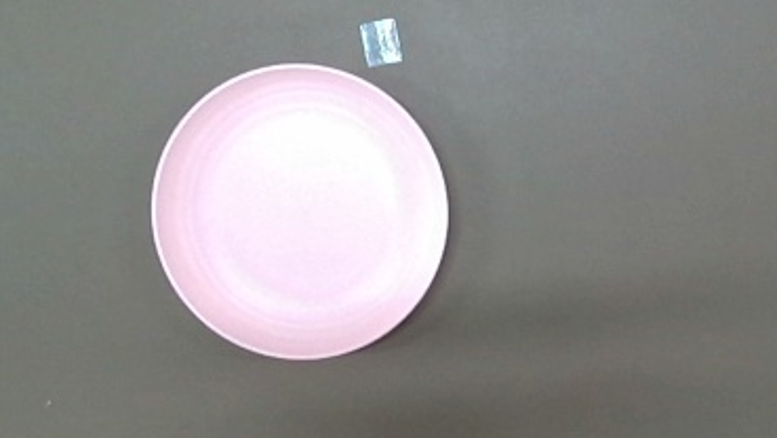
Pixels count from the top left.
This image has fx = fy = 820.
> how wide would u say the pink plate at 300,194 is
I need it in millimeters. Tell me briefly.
From the image, the width of the pink plate at 300,194 is estimated at 194mm.
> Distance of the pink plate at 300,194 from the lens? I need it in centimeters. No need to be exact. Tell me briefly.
The pink plate at 300,194 sits 56cm from the camera.
